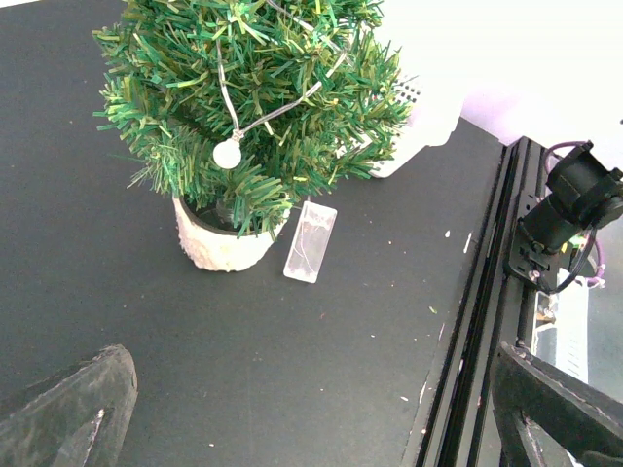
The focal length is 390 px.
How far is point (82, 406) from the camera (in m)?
0.074
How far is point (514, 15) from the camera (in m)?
0.656
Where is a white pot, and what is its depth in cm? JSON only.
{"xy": [215, 248], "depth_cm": 32.5}
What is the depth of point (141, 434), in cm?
26.7
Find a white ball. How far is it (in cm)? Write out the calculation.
Pixel: (228, 156)
Edges: (227, 140), (227, 168)
Size in pixels = 168 - 140 = 28 px
Physical size ≈ 1.6 cm
Distance = focal length × physical size / size in pixels = 390 × 1.6 / 28 = 22.3 cm
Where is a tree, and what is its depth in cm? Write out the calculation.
Pixel: (163, 96)
Edges: (105, 117), (406, 117)
Size in pixels = 406 - 105 = 301 px
Physical size ≈ 18.6 cm
Distance = focal length × physical size / size in pixels = 390 × 18.6 / 301 = 24.1 cm
